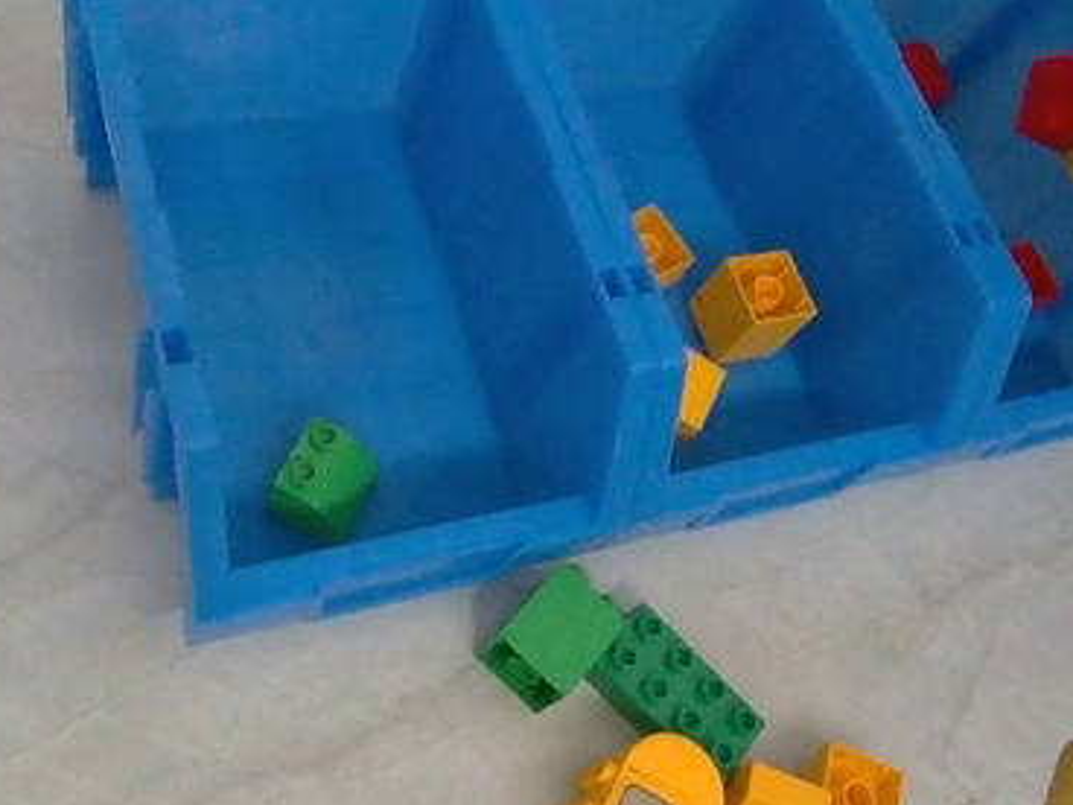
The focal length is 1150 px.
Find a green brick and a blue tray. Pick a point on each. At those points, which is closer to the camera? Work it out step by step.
Green brick: at (567, 625), depth ~ 40.5 cm
Blue tray: at (377, 123), depth ~ 51.1 cm
Compare the depths: 40.5 < 51.1
Closer: green brick
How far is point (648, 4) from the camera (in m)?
0.50
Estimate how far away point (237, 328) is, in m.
0.45
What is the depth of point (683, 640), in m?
0.45
